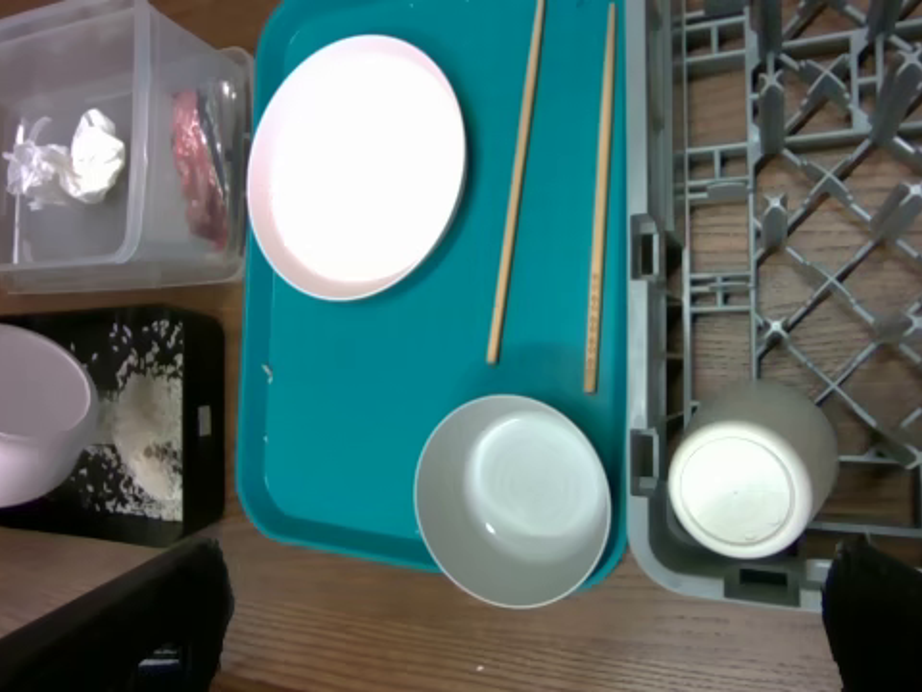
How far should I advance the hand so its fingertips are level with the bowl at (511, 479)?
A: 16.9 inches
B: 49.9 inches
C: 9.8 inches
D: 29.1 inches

C

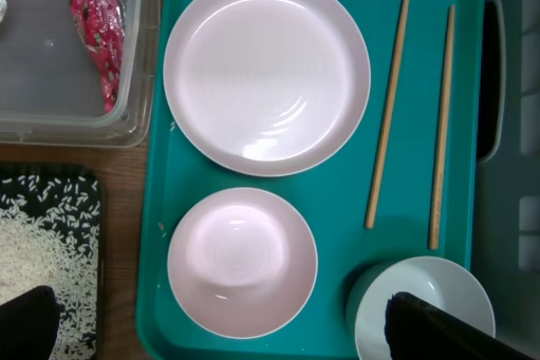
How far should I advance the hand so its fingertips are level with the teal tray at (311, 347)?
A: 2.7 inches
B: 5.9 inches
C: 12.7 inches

B

